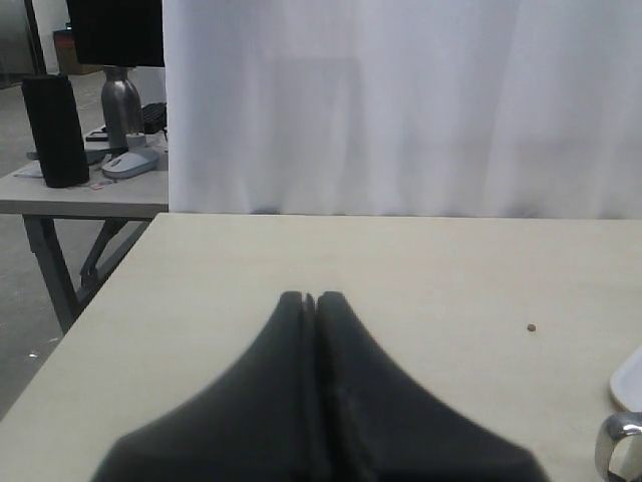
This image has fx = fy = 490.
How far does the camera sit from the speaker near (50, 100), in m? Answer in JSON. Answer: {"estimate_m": 0.821}
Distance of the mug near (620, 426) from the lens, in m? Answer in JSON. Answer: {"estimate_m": 0.305}
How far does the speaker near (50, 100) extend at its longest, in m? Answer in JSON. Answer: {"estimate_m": 0.189}
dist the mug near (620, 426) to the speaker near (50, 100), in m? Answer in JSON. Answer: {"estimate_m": 0.873}
